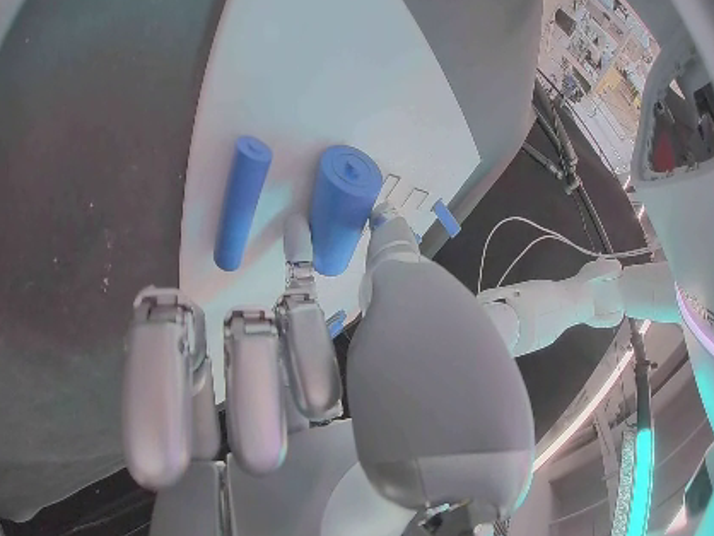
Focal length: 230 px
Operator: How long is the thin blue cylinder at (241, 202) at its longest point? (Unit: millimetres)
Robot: 49 millimetres
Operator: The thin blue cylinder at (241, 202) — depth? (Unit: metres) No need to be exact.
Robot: 0.08 metres
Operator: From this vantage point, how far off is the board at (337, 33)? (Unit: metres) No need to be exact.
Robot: 0.07 metres
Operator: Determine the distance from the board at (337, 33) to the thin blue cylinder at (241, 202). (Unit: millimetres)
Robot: 64 millimetres
